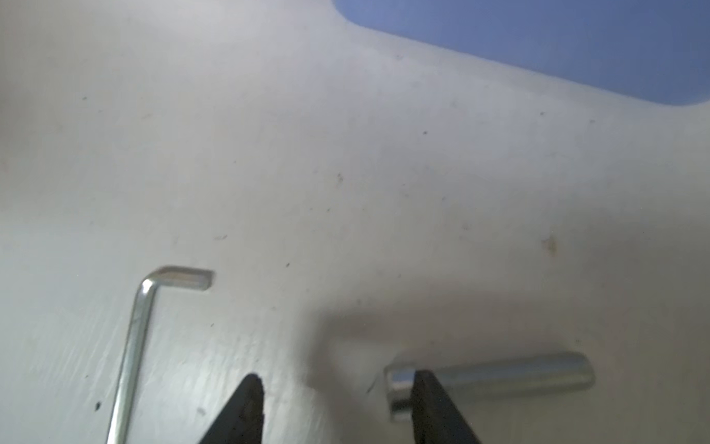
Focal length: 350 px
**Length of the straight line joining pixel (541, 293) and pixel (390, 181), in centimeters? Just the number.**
5.9

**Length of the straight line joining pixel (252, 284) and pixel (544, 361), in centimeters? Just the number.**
9.8

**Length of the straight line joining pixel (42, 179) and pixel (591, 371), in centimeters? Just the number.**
20.6

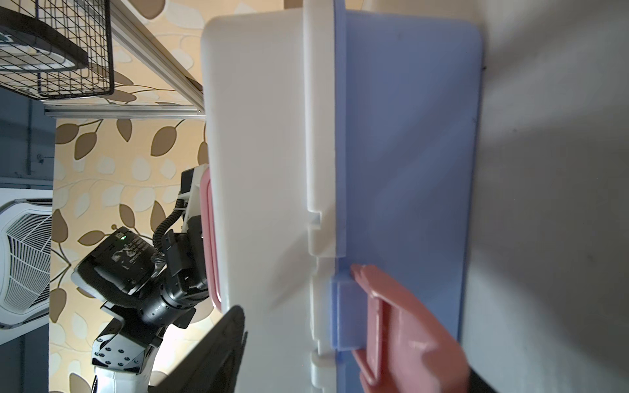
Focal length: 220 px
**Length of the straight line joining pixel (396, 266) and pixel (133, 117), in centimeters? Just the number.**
98.6

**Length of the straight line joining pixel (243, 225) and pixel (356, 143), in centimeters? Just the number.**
6.0

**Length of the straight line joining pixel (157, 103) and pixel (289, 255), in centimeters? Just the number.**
87.0

